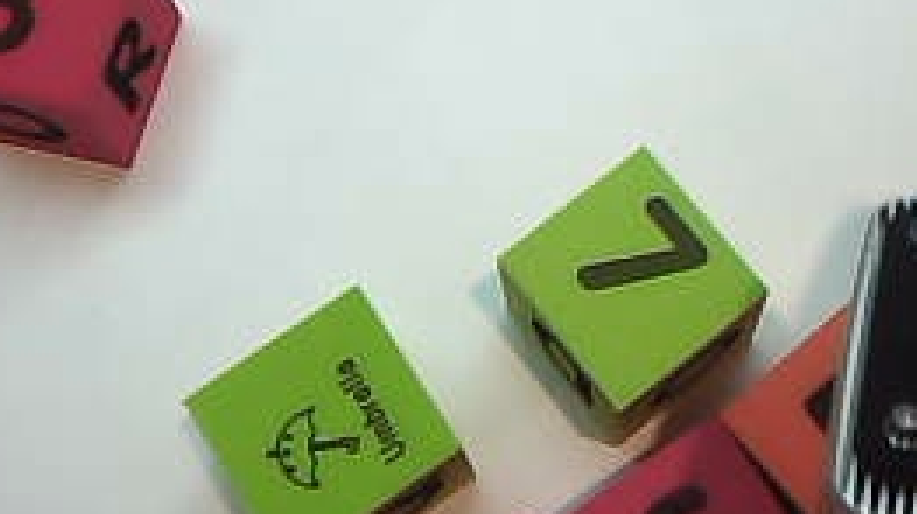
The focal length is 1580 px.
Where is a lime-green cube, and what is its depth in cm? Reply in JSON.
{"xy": [327, 431], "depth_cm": 39.2}
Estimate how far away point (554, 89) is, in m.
0.478
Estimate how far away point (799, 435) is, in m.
0.385
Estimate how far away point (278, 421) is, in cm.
39.4
